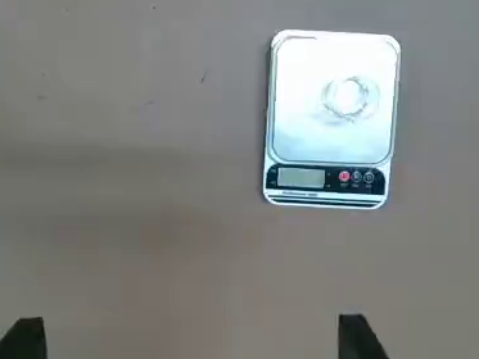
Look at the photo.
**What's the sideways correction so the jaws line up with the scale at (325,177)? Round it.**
Seen from the wrist camera, the scale at (325,177) is offset from the fingertips by 13 centimeters to the right.

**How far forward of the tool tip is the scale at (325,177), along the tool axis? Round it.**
The along-axis distance from the fingertips to the scale at (325,177) works out to 43 centimeters.

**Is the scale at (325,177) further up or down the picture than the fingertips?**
In the picture, the scale at (325,177) appears further up.

